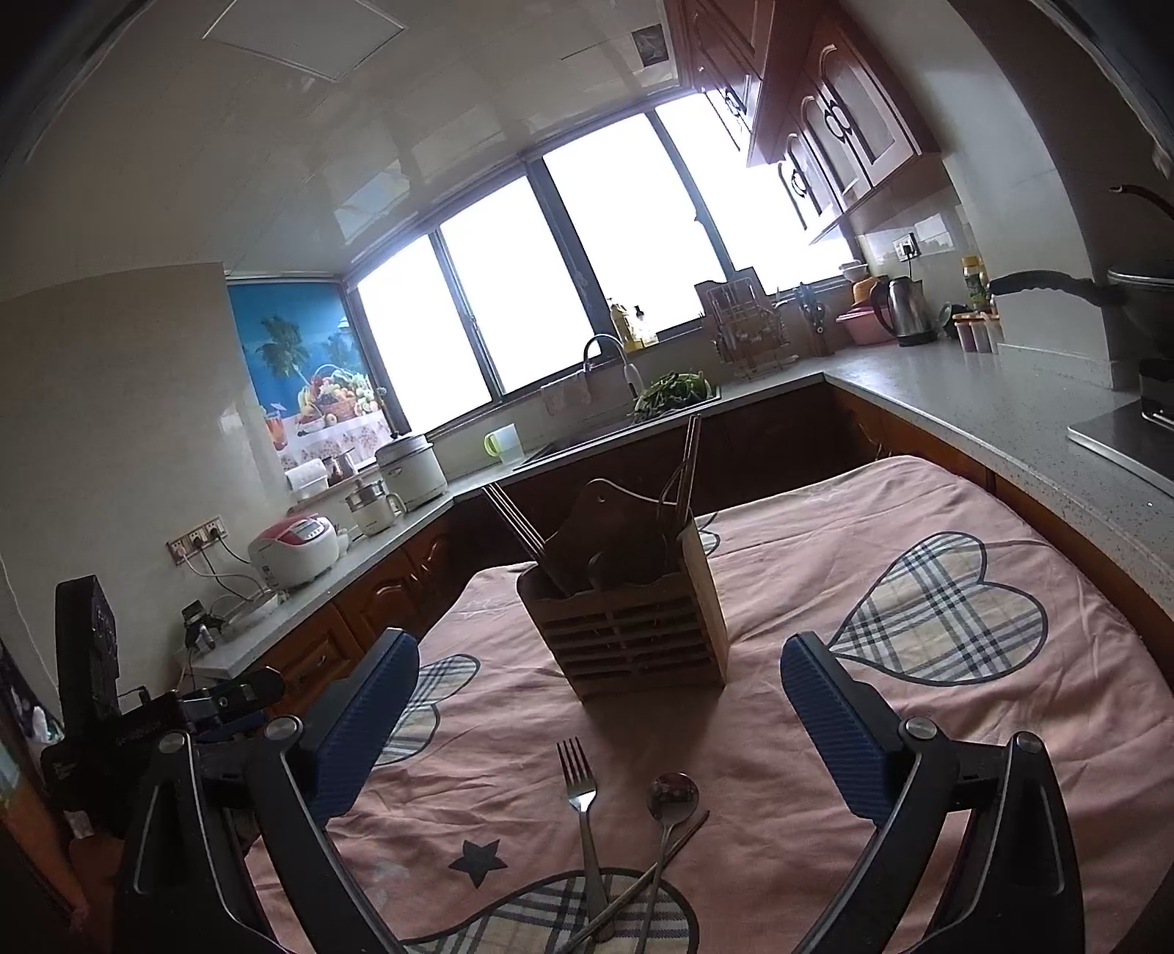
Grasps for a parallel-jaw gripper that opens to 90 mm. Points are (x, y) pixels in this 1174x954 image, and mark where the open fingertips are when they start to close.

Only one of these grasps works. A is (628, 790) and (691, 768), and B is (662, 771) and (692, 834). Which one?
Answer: B

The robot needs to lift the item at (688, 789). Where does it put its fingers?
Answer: [[637, 820], [712, 784]]

